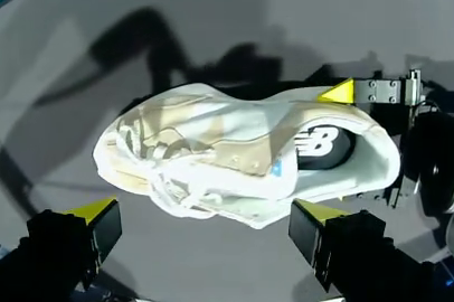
Depth of the shoe seen at x=236, y=158 from the viewer? Tell me briefly.
Answer: 6.4 inches, roughly.
In the real world, how wide is the shoe seen at x=236, y=158? Tell me briefly.
Answer: I'd estimate 3.7 inches.
